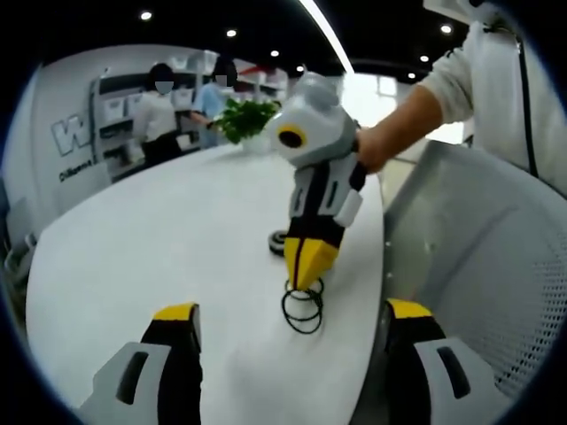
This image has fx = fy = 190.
Measured from the camera, the closer of point (309, 363) and point (361, 73) is point (309, 363).
The distance of point (291, 177) from point (236, 158) is about 16.3 inches.
Along the camera's viewing axis, point (345, 119) is 6.0 inches out.
The depth of point (426, 150) is 11.1 inches.
